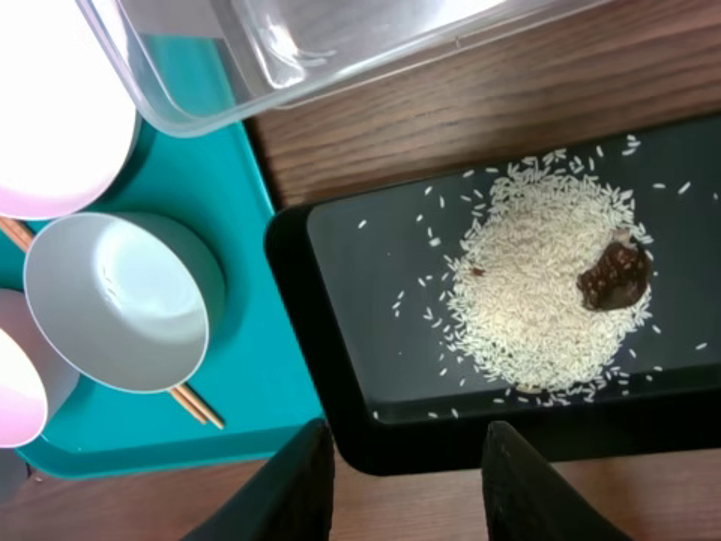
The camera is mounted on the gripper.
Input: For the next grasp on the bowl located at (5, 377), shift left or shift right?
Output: left
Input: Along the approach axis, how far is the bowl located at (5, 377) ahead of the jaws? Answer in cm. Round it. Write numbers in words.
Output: twenty-one centimetres
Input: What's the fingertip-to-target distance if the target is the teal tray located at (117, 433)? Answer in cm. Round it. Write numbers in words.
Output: forty centimetres
